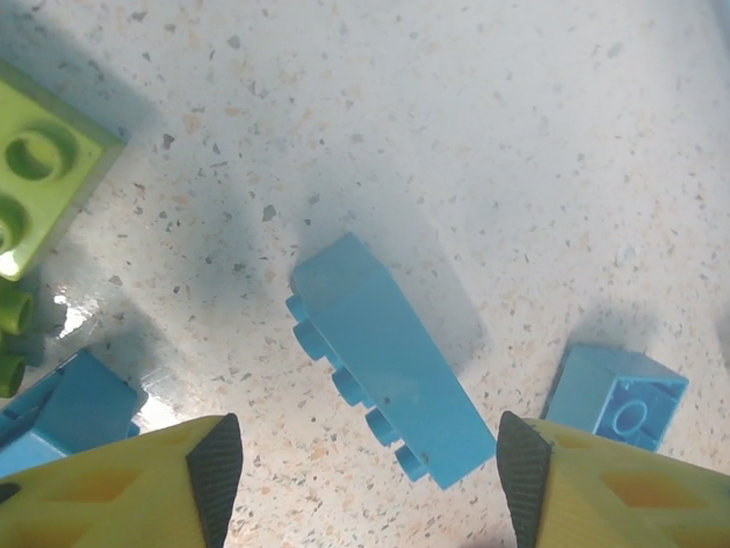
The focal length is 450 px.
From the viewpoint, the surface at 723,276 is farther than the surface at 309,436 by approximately 0.028 meters.
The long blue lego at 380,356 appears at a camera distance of 0.098 meters.
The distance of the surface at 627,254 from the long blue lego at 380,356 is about 0.101 meters.
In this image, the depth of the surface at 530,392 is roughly 0.157 meters.
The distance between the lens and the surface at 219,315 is 0.118 meters.
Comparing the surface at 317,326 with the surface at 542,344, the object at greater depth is the surface at 542,344.
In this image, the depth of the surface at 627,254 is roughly 0.149 meters.
